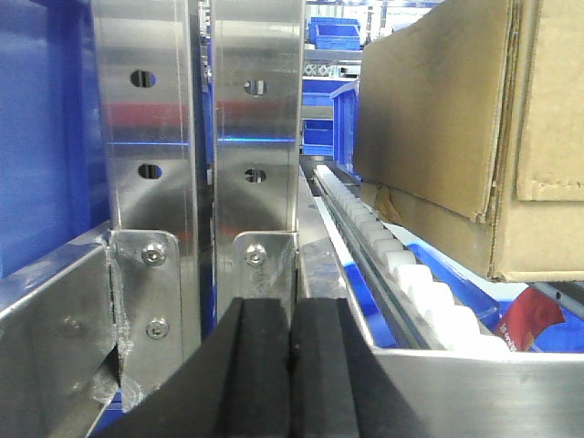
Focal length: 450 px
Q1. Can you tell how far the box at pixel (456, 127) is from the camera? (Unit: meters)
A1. 0.323

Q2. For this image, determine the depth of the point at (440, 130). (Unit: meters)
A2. 0.351

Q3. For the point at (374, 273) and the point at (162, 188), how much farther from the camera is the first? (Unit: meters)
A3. 0.138

